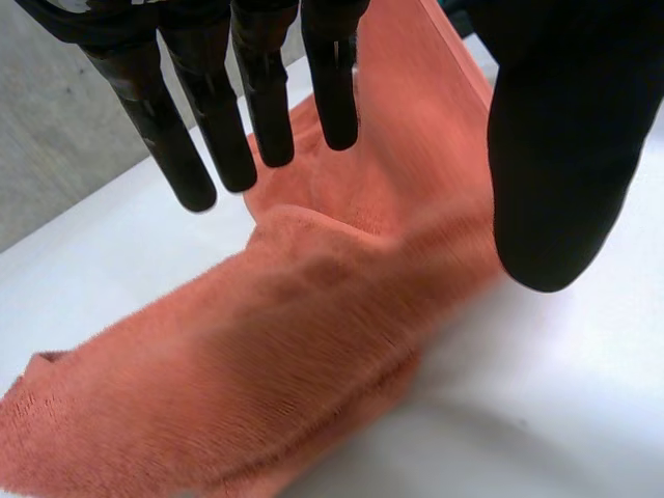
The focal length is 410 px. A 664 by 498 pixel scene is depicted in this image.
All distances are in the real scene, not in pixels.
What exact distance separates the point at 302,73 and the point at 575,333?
72.7cm

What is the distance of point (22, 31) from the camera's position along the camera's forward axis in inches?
23.94

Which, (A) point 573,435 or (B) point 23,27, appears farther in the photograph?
(B) point 23,27

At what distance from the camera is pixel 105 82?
0.69 meters

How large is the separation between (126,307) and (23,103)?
0.48 metres

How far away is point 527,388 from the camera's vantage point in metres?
0.23

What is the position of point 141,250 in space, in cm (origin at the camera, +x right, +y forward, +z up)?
(-21.0, 44.6, 0.2)

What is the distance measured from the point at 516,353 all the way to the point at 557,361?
2.2 cm

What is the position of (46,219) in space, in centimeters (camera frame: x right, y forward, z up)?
(-48.4, 68.1, 5.6)

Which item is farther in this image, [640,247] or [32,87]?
[32,87]

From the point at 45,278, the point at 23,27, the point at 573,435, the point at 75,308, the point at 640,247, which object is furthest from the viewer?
the point at 23,27

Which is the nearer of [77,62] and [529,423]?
[529,423]

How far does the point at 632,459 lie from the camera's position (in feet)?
0.63

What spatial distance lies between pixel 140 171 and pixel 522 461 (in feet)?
2.30

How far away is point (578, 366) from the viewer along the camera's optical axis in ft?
0.75

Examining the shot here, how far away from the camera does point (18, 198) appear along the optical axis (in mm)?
649

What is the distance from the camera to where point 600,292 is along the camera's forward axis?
0.26 metres

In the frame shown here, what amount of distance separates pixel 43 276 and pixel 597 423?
0.57m

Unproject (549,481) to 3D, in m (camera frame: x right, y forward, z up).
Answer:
(0.104, 0.193, -0.110)

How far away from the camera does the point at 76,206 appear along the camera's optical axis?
2.262 ft

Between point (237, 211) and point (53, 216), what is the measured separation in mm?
453

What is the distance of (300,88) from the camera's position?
719 mm

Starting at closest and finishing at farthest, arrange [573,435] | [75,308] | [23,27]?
[573,435]
[75,308]
[23,27]
